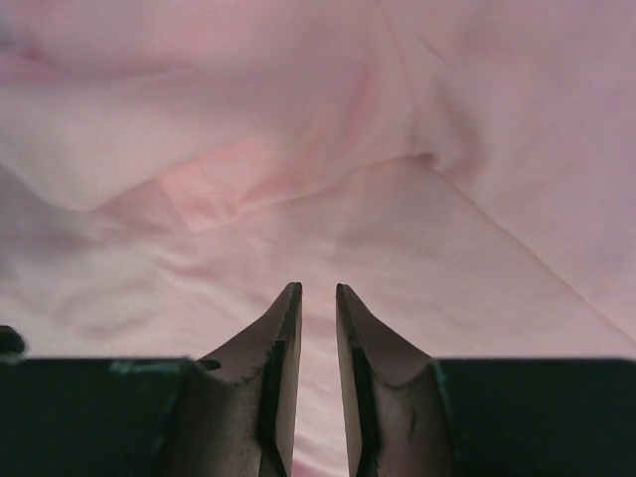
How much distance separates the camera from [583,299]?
0.534 ft

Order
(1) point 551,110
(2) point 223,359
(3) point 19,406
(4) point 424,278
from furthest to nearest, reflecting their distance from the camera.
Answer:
1. (4) point 424,278
2. (1) point 551,110
3. (2) point 223,359
4. (3) point 19,406

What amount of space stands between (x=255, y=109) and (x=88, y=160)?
69 mm

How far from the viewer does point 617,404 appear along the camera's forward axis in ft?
0.10

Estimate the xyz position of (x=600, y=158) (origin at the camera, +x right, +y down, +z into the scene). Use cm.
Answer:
(10.3, -3.1, 14.2)

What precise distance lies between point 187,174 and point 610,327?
0.20 metres

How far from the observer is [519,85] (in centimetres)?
13.9

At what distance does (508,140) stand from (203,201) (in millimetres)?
130

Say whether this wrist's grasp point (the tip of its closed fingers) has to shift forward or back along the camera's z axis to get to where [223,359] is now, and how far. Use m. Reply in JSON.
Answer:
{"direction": "back", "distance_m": 0.071}

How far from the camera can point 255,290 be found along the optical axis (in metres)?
0.19

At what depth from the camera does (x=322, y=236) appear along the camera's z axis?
0.570ft

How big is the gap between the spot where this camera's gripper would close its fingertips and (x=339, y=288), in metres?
0.01

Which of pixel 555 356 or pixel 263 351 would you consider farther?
pixel 555 356

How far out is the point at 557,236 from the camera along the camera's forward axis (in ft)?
0.51

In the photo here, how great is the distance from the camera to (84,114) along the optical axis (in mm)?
148

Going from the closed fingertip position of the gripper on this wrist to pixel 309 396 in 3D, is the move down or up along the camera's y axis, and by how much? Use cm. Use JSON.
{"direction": "down", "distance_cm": 6.2}

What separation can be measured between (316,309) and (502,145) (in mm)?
107

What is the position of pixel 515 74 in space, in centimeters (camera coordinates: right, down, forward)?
(6.9, -6.0, 13.8)

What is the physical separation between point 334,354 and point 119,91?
0.15m

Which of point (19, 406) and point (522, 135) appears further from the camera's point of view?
point (522, 135)

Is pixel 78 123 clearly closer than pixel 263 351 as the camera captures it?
No

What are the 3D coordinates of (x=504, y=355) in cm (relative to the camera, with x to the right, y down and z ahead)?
(8.4, 5.2, 17.9)

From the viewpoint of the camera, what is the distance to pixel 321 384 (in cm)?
20.3

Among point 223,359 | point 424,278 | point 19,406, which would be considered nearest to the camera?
point 19,406

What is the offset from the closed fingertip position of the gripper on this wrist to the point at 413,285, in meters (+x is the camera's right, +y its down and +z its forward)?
(0.043, 0.000, 0.025)

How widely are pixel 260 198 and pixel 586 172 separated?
0.426 ft

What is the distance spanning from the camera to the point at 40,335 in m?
0.23
